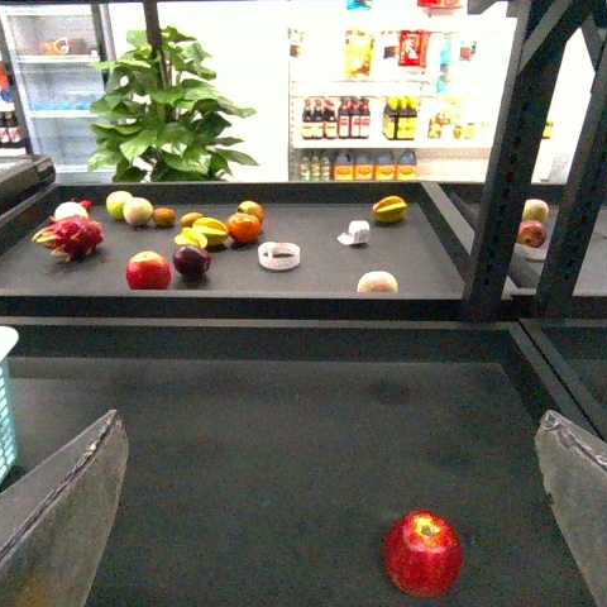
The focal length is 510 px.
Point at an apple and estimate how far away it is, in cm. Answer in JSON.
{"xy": [424, 551], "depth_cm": 48.6}
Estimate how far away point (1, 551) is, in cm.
6.4
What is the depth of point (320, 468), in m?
0.661
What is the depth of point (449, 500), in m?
0.611
